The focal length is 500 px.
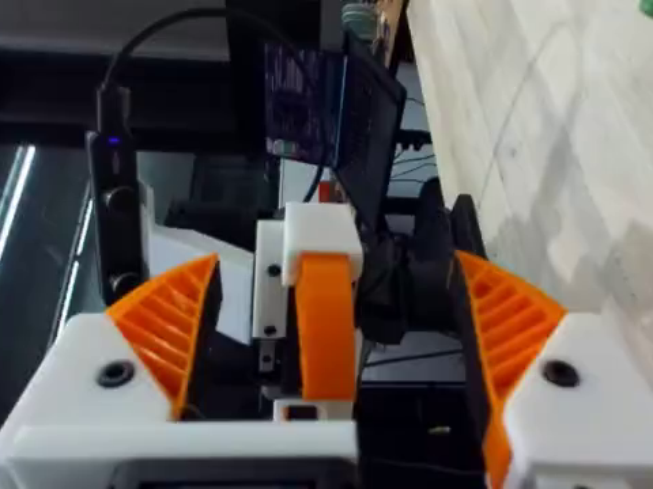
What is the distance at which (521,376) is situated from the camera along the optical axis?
11.3 cm

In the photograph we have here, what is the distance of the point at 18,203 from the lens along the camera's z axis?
3151 mm

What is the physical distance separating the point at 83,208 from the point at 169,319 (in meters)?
3.468

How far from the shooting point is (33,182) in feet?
10.615

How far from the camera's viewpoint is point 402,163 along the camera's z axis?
2.757 m

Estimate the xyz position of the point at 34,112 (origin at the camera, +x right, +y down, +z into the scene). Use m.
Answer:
(-1.813, -0.826, 3.067)

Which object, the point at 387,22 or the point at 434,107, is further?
the point at 387,22

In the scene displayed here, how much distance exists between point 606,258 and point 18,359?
10.646ft

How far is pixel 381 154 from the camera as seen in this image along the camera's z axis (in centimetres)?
101.5

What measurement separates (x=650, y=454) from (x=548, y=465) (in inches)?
0.75

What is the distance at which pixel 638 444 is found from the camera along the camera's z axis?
96 millimetres

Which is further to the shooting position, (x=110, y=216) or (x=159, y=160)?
(x=159, y=160)

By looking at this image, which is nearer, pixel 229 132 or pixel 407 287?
pixel 407 287

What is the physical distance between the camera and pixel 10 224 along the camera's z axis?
3084mm

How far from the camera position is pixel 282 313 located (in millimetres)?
286

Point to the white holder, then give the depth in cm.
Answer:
[321,231], 22.9 cm

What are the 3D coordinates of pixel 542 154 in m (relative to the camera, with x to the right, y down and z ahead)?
(0.151, -0.064, 0.349)

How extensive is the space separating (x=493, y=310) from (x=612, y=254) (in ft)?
0.554
